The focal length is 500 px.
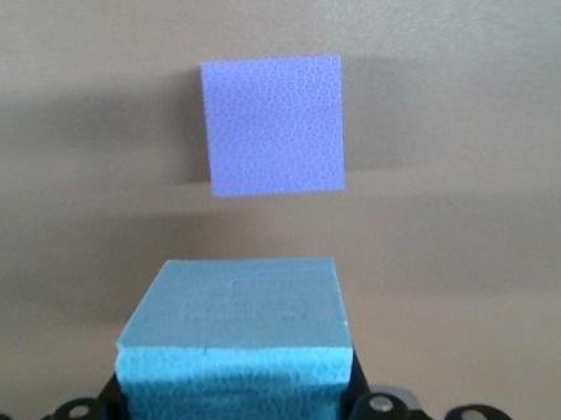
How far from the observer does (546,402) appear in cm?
32.1

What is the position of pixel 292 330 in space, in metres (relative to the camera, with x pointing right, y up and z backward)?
(0.003, -0.031, -0.133)

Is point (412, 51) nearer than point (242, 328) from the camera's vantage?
No

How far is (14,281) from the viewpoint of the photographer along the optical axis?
0.953 ft

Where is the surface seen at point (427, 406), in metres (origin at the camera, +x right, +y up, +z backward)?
(0.092, -0.123, -0.321)

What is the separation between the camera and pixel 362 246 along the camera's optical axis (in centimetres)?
28.8

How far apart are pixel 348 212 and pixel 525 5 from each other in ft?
0.466

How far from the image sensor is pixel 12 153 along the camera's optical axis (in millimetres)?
269

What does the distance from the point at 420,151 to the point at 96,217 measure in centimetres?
18.4

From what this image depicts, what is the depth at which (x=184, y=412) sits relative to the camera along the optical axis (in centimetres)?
12.8

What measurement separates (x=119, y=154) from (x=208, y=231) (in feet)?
0.213

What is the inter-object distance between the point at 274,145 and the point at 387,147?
88 mm

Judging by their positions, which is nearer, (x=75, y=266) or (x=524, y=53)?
(x=524, y=53)

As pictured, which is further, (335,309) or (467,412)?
(335,309)

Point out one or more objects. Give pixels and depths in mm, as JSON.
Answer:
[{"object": "blue block", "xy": [234, 366], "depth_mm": 125}, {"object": "purple block", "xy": [275, 127], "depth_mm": 206}]

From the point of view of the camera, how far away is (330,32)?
253mm

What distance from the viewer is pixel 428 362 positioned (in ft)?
1.021

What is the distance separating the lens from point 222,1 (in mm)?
248
